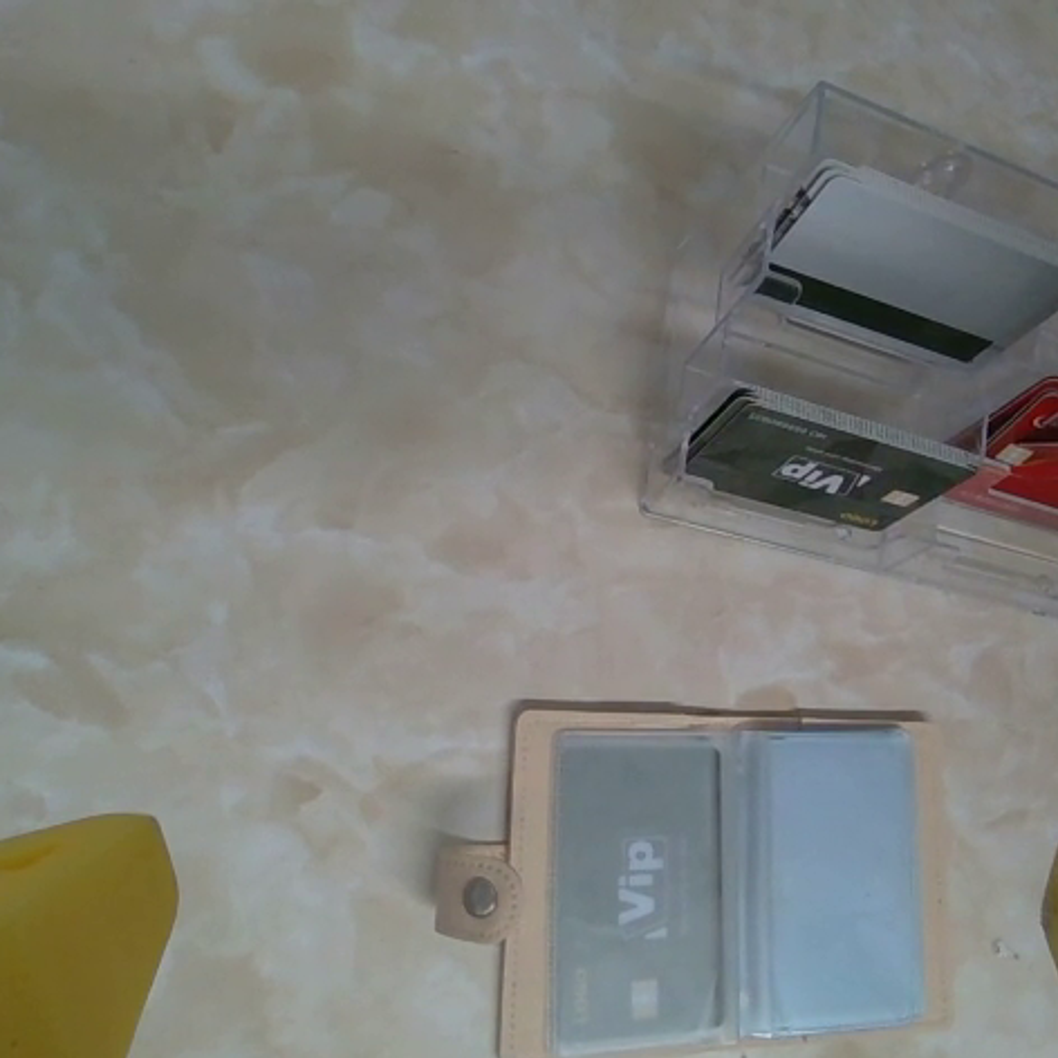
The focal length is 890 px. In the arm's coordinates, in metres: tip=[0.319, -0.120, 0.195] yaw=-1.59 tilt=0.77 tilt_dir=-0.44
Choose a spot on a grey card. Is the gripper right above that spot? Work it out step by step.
Grey card: pixel (637, 897)
Where the gripper would land: (380, 794)
Error right in the image ≈ 0.079 m
Error up in the image ≈ -0.031 m
Image right, in the arm's axes = (cos(yaw), sin(yaw)) = (cos(-1.59), sin(-1.59)) = (-0.019, -1.000)
Image up, in the arm's axes = (-sin(yaw), cos(yaw)) = (1.000, -0.019)
Move = error right × image right + error up × image up = 0.079 × (-0.019, -1.000) + (-0.031) × (1.000, -0.019) = (-0.033, -0.078) m
Target = tip + move = (0.319, -0.120) + (-0.033, -0.078) = (0.286, -0.198) m
Length of the move = √((-0.033)² + (-0.078)²) = 0.085 m
Lined up (within 0.02 m)? 0.085 ≥ 0.02, so no
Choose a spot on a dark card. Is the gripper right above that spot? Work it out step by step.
Dark card: pixel (821, 467)
Where the gripper would land: (380, 794)
Error right in the image ≈ 0.131 m
Error up in the image ≈ 0.105 m
Image right, in the arm's axes = (cos(yaw), sin(yaw)) = (cos(-1.59), sin(-1.59)) = (-0.019, -1.000)
Image up, in the arm's axes = (-sin(yaw), cos(yaw)) = (1.000, -0.019)
Move = error right × image right + error up × image up = 0.131 × (-0.019, -1.000) + 0.105 × (1.000, -0.019) = (0.103, -0.133) m
Target = tip + move = (0.319, -0.120) + (0.103, -0.133) = (0.422, -0.253) m
Length of the move = √(0.103² + (-0.133)²) = 0.168 m
Lined up (within 0.02 m)? 0.168 ≥ 0.02, so no
